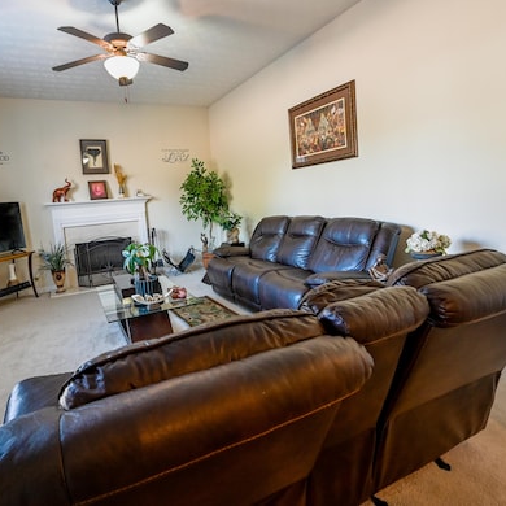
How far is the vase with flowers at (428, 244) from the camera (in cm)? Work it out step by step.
Endpoints: (406, 244), (451, 244)
True size ≈ 32.8 cm
Apparent size = 451 − 406 = 45 px
Focal length ≈ 320 px
Depth = focal length × true size / apparent size = 320 × 32.8 / 45 = 233.2 cm
